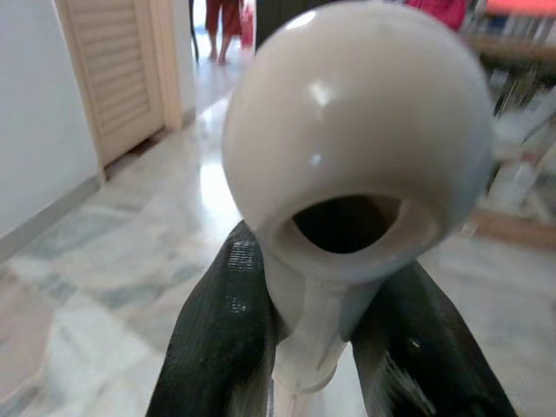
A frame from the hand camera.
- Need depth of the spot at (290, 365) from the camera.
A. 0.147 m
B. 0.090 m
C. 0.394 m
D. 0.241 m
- B.
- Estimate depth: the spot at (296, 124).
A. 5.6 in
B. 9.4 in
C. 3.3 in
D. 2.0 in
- D.
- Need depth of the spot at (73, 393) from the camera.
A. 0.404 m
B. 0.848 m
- B.
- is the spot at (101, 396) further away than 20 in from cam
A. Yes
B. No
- A.
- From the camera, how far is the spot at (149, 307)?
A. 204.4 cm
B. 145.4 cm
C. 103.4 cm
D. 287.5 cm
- C.
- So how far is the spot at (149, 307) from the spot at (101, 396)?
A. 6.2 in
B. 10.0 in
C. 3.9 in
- B.
